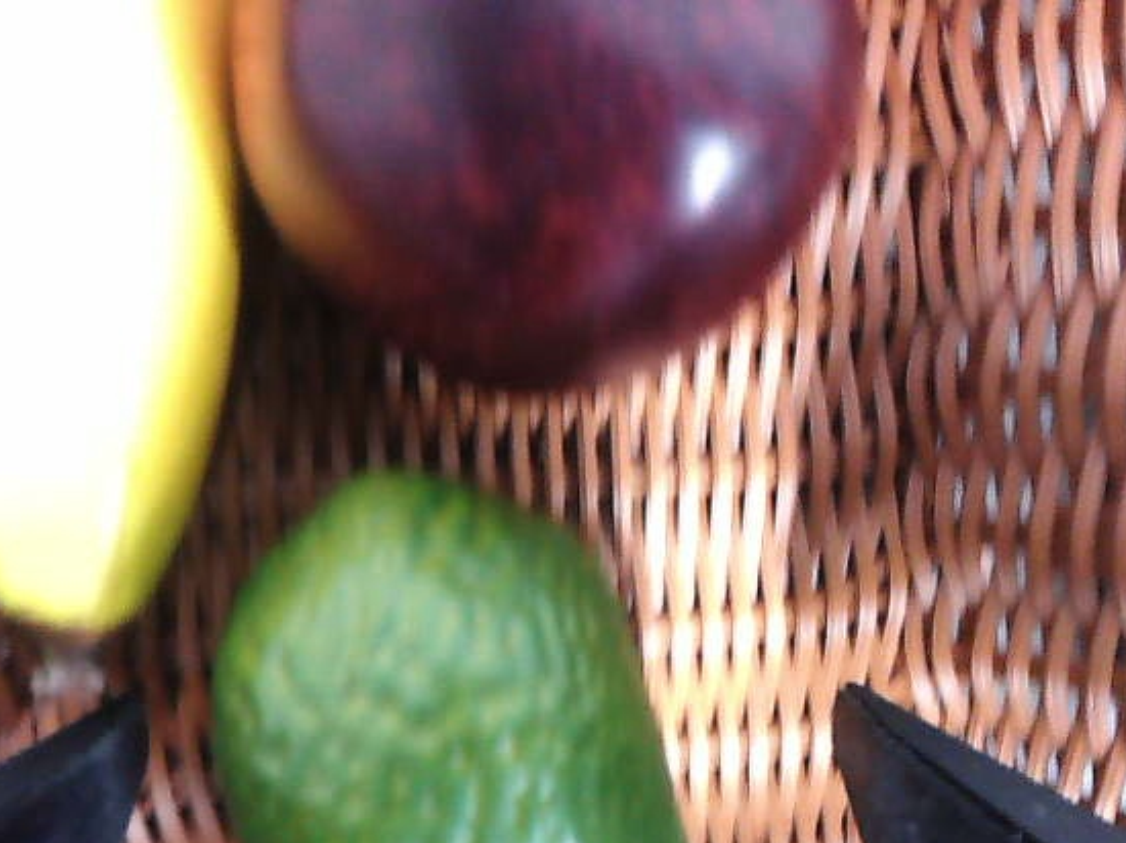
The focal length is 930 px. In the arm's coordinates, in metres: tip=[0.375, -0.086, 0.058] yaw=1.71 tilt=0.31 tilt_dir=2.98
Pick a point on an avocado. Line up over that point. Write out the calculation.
Avocado: pixel (449, 747)
Spot straight below the gripper: (501, 714)
Offset right in the image ~ -0.007 m
Offset up in the image ~ 0.005 m (measured parallel to the ground, though from here the point appears below the landing spot)
Image right, in the arm's axes = (cos(yaw), sin(yaw)) = (cos(1.71), sin(1.71)) = (-0.139, 0.990)
Image up, in the arm's axes = (-sin(yaw), cos(yaw)) = (-0.990, -0.139)
Move = offset right * image right + offset up * image up = -0.007 * (-0.139, 0.990) + 0.005 * (-0.990, -0.139) = (-0.004, -0.008) m
New position = tip + move = (0.375, -0.086) + (-0.004, -0.008) = (0.371, -0.094) m
Length of the move = sqrt((-0.004)**2 + (-0.008)**2) = 0.009 m
Already lined up (within 0.02 m)? 0.009 < 0.02, so yes
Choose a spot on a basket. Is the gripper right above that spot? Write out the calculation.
Basket: pixel (889, 512)
Spot straight below the gripper: (501, 714)
Offset right in the image ~ 0.067 m
Offset up in the image ~ 0.024 m
Image right, in the arm's axes = (cos(yaw), sin(yaw)) = (cos(1.71), sin(1.71)) = (-0.139, 0.990)
Image up, in the arm's axes = (-sin(yaw), cos(yaw)) = (-0.990, -0.139)
Move = offset right * image right + offset up * image up = 0.067 * (-0.139, 0.990) + 0.024 * (-0.990, -0.139) = (-0.033, 0.063) m
New position = tip + move = (0.375, -0.086) + (-0.033, 0.063) = (0.342, -0.023) m
Length of the move = sqrt((-0.033)**2 + 0.063**2) = 0.071 m
Lined up (within 0.02 m)? 0.071 >= 0.02, so no
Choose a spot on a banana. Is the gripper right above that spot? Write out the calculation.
Banana: pixel (39, 287)
Spot straight below the gripper: (501, 714)
Offset right in the image ~ -0.050 m
Offset up in the image ~ 0.053 m
Image right, in the arm's axes = (cos(yaw), sin(yaw)) = (cos(1.71), sin(1.71)) = (-0.139, 0.990)
Image up, in the arm's axes = (-sin(yaw), cos(yaw)) = (-0.990, -0.139)
Move = offset right * image right + offset up * image up = -0.050 * (-0.139, 0.990) + 0.053 * (-0.990, -0.139) = (-0.046, -0.057) m
New position = tip + move = (0.375, -0.086) + (-0.046, -0.057) = (0.329, -0.143) m
Length of the move = sqrt((-0.046)**2 + (-0.057)**2) = 0.073 m
Lined up (within 0.02 m)? 0.073 >= 0.02, so no
